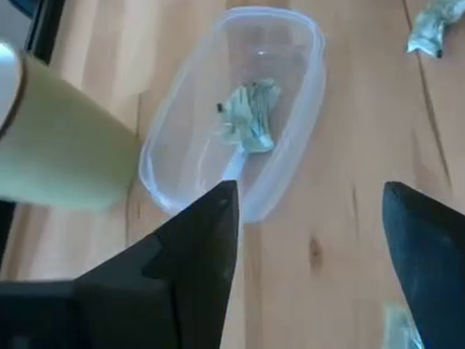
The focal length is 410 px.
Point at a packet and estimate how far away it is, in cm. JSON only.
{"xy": [251, 115], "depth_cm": 27.8}
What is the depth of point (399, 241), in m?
0.09
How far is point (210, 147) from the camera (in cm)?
30.2
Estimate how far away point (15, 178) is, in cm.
24.1
